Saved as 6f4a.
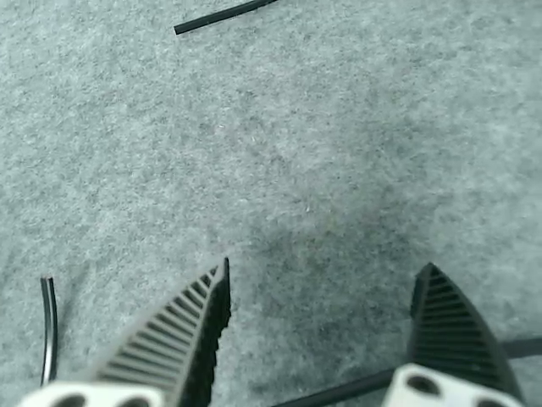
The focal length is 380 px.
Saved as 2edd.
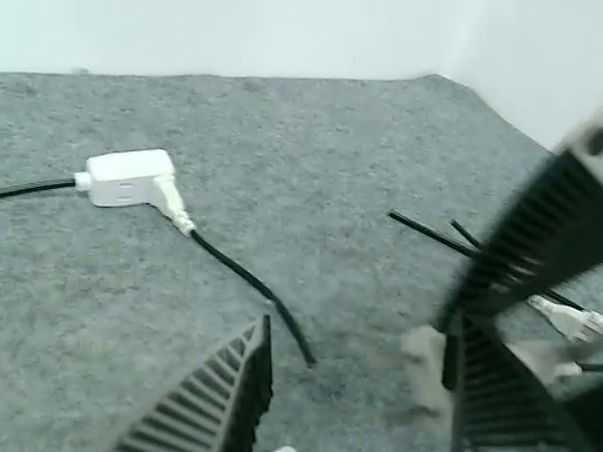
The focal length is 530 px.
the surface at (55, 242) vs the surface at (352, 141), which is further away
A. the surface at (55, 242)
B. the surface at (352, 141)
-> B. the surface at (352, 141)
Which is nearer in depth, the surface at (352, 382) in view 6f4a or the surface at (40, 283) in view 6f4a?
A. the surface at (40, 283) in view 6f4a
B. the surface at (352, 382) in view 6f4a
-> B. the surface at (352, 382) in view 6f4a
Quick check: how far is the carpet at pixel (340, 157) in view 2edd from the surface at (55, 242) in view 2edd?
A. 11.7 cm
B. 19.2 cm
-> B. 19.2 cm
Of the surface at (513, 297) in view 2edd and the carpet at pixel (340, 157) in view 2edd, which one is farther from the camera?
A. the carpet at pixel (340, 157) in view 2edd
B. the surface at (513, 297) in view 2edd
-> A. the carpet at pixel (340, 157) in view 2edd
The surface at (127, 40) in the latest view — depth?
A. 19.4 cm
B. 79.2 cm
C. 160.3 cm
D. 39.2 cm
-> D. 39.2 cm
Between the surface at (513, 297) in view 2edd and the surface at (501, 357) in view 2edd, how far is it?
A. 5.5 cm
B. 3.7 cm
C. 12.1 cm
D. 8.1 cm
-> A. 5.5 cm
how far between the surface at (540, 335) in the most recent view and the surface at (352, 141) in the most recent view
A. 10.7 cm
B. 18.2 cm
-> B. 18.2 cm
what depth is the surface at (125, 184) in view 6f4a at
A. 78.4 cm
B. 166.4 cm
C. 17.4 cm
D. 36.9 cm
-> C. 17.4 cm
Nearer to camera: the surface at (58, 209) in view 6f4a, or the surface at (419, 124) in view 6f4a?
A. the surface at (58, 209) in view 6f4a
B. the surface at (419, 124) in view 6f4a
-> B. the surface at (419, 124) in view 6f4a
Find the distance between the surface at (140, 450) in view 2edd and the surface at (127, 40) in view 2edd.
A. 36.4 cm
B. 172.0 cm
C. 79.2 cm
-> A. 36.4 cm
